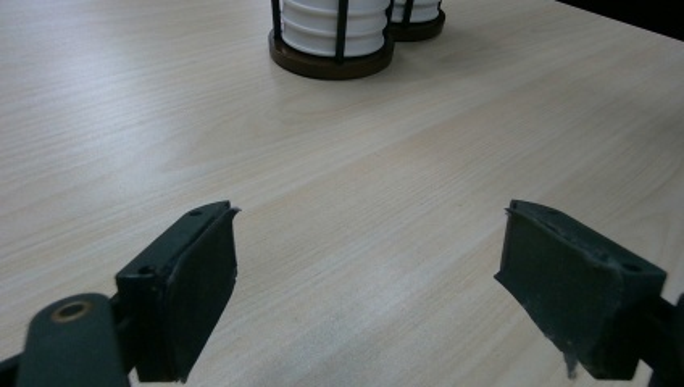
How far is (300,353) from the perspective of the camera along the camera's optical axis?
0.129 metres

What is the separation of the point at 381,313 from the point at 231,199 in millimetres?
94

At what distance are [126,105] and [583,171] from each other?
0.975 feet

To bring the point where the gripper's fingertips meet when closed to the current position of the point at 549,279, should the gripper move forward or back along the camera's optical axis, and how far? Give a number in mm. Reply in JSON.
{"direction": "back", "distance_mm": 34}

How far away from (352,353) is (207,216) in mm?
79

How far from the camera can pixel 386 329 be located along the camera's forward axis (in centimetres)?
13.8

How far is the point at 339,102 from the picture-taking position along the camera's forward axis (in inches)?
9.88

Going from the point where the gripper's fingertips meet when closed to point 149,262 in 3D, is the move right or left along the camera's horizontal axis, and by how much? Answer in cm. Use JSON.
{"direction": "left", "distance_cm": 4.7}

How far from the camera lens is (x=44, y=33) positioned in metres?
0.303

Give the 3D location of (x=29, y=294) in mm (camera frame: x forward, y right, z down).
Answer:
(138, -124, 40)

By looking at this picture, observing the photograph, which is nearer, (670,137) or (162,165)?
(162,165)

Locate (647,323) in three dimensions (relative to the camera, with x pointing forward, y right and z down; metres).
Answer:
(0.063, 0.056, 0.024)

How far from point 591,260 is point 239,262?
12.9cm

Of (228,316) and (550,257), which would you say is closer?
(550,257)

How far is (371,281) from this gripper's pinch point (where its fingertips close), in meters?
0.049

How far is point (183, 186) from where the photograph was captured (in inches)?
7.28

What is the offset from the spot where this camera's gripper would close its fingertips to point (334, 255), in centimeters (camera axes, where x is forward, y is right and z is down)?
(4.7, -1.3, 2.1)

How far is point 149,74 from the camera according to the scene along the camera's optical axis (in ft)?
0.862

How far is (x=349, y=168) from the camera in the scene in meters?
0.202

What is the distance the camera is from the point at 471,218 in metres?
0.181

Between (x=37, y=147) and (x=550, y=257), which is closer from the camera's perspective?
(x=550, y=257)

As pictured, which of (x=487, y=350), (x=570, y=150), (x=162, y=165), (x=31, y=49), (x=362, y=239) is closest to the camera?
(x=487, y=350)

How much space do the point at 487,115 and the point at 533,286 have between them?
19.4 centimetres

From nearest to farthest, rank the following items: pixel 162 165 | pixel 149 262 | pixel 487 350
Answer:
pixel 149 262, pixel 487 350, pixel 162 165

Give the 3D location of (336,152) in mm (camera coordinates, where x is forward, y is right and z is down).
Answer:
(212, -4, -25)

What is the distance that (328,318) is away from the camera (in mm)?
139

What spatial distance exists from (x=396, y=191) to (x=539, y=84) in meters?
0.187
